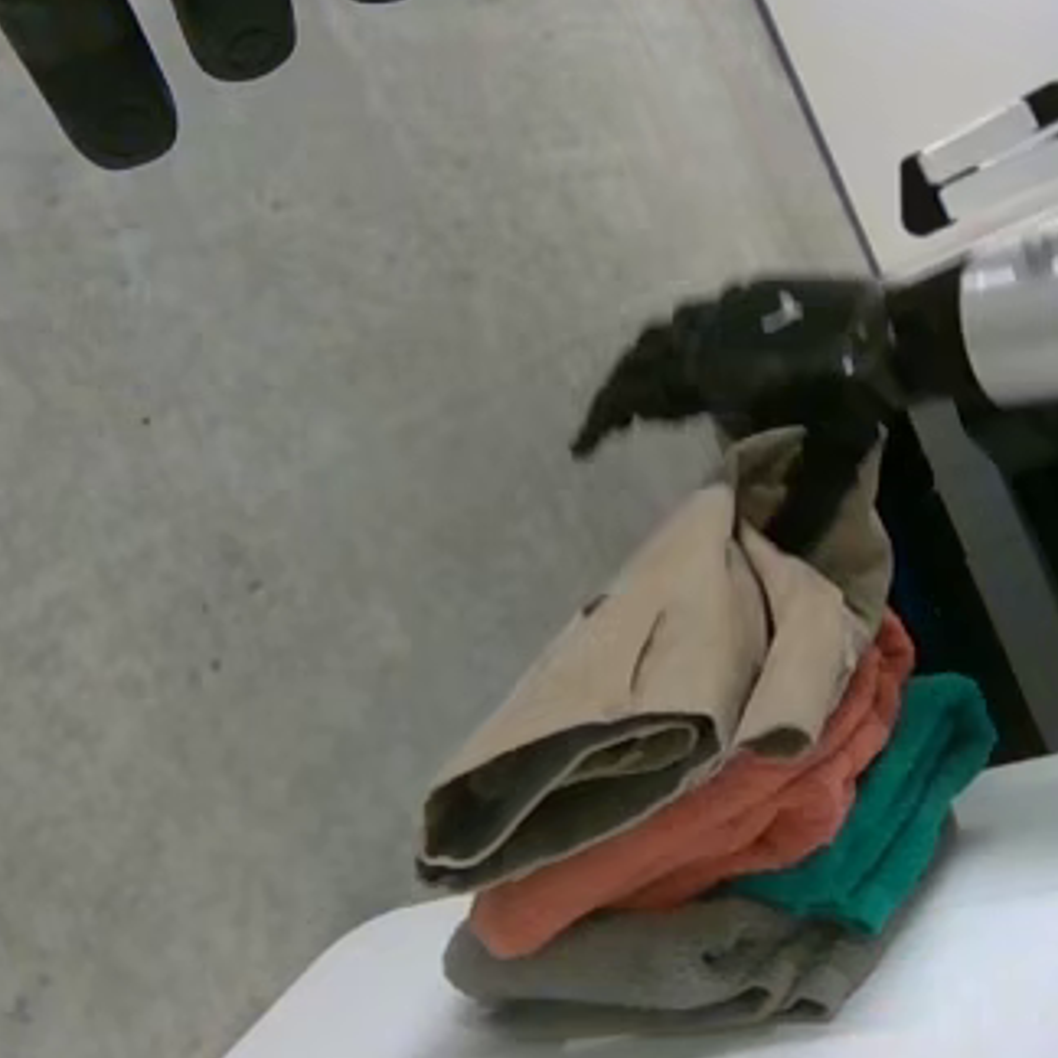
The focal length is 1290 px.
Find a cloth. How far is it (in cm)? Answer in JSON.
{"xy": [769, 811], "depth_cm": 54.1}
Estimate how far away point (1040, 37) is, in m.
2.344
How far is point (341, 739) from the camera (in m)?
0.968
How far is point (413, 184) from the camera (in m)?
1.310
